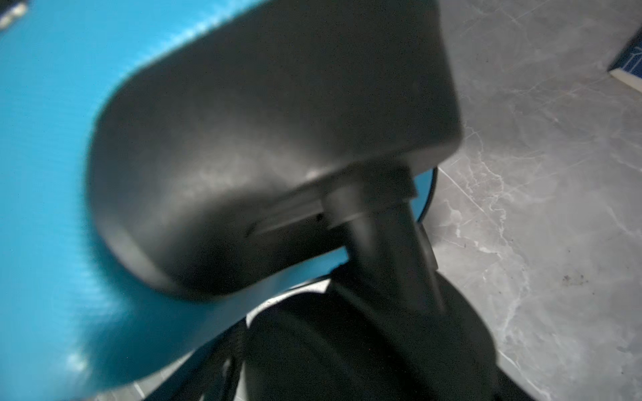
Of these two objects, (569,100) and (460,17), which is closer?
(569,100)

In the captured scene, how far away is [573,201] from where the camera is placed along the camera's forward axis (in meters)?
0.207

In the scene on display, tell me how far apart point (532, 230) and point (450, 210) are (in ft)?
0.242

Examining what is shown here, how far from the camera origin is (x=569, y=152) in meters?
0.208

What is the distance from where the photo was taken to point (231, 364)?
0.261 feet

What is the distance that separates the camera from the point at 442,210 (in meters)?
0.234

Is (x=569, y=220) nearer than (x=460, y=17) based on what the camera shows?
Yes

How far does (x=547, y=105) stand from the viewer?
212mm

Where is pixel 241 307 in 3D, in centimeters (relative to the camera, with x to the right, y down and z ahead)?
(-2.8, 3.2, 6.8)

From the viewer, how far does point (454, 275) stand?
0.232m

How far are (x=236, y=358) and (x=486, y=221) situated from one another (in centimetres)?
23.6

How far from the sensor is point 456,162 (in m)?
0.231

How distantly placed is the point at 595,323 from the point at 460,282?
115mm

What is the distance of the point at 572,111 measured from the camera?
207 mm

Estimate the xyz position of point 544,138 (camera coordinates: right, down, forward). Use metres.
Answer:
(0.197, -0.048, 0.213)

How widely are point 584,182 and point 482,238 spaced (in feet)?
0.323
